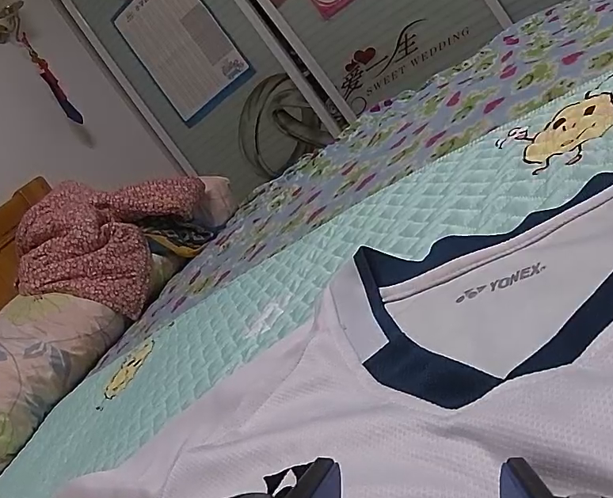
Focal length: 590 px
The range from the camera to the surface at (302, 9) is 2.128 meters.
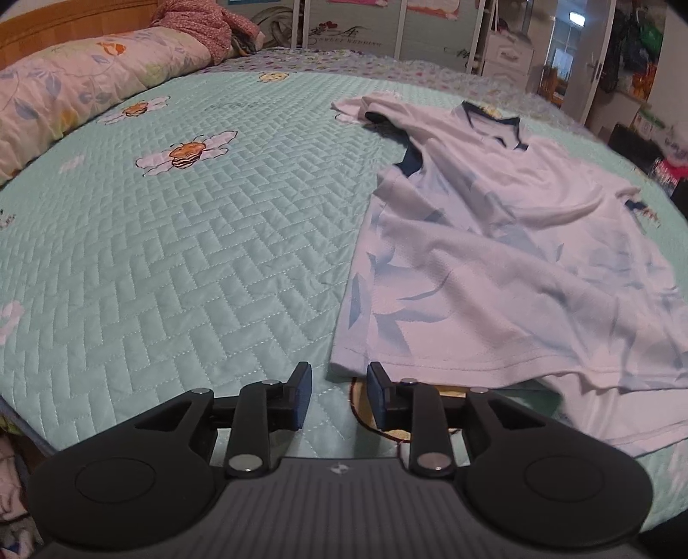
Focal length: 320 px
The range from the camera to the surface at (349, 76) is 0.754 meters.
